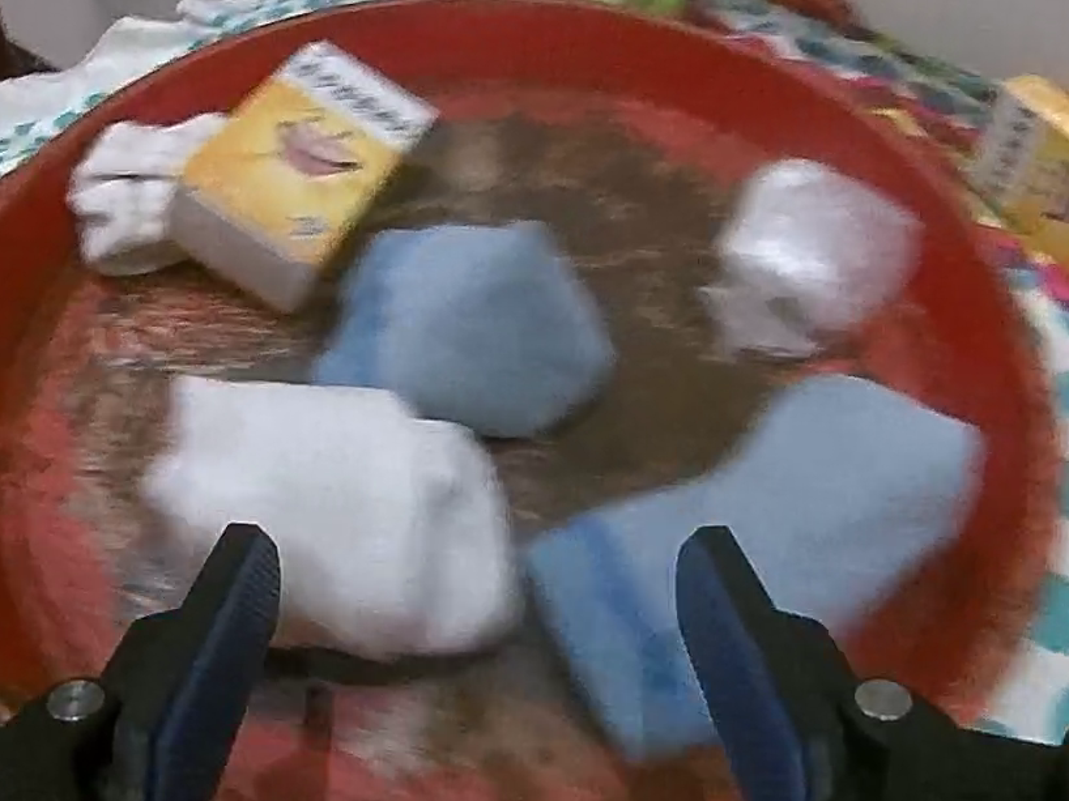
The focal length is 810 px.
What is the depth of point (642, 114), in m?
0.314
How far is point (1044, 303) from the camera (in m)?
0.243
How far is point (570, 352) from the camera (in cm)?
19.7
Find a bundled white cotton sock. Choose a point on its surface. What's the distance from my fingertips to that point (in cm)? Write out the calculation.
Where the fingertips would meet: pixel (484, 557), depth: about 12.9 cm
Bundled white cotton sock: pixel (380, 507), depth: about 15.1 cm
Ahead = object depth - fingertip depth = 15.1 - 12.9 = 2.2 cm
Right of the fingertips: about -2.0 cm
Down from the fingertips: about -0.4 cm
Distance = sqrt(ahead^2 + right^2 + down^2) = sqrt(2.2^2 + (-2.0)^2 + (-0.4)^2) = 3.0 cm
